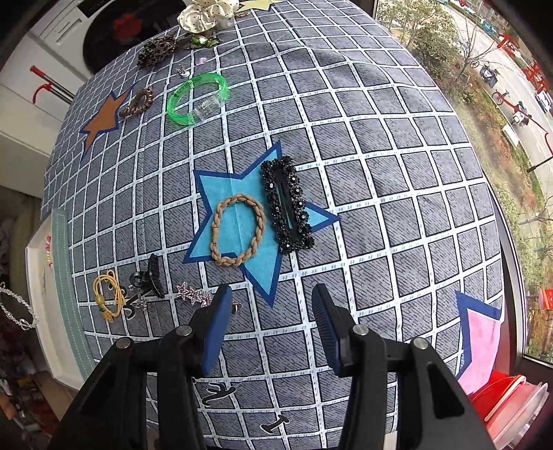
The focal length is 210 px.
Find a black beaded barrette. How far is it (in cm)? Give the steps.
Pixel: (287, 204)
Edge pixels: (275, 159), (297, 249)
Size in the image = sqrt((297 - 275)^2 + (249 - 159)^2) = 93 px
Actual size: about 7.9 cm
Depth = focal length * actual size / size in the image = 210 * 7.9 / 93 = 17.8 cm
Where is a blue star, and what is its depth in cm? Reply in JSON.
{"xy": [262, 269], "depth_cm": 17.3}
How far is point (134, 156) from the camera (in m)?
0.212
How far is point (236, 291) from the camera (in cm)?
17.4
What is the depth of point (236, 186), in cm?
18.5
